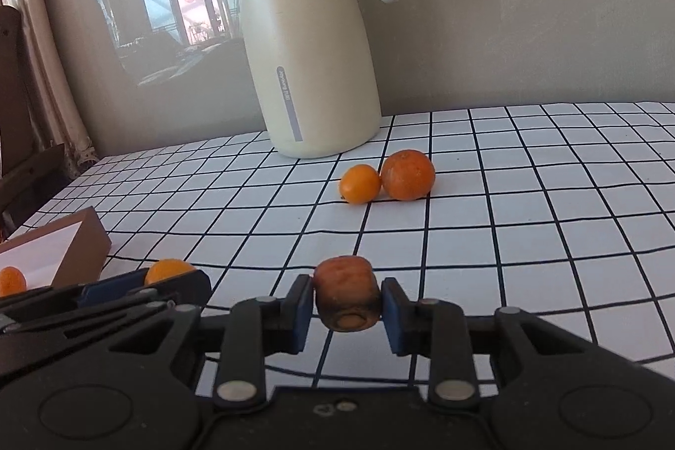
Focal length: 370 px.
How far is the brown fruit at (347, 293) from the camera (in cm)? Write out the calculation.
Actual size ≈ 2.9 cm
Endpoints: (343, 256), (352, 332)
Apparent size = √((352 - 343)² + (332 - 256)²) = 77 px
Distance from the camera = focal length × actual size / apparent size = 370 × 2.9 / 77 = 13.9 cm
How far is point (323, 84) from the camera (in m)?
0.353
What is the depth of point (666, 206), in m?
0.207
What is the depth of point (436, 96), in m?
0.466
